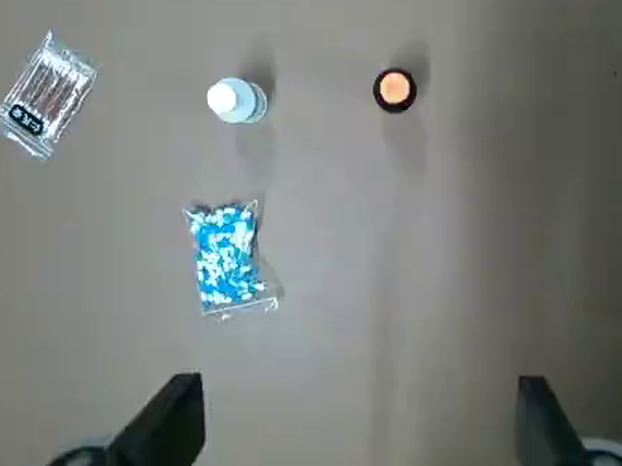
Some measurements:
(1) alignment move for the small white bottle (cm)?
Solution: The offset is 15.1 cm to the left and 11.2 cm up.
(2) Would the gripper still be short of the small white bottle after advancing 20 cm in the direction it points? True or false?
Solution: true
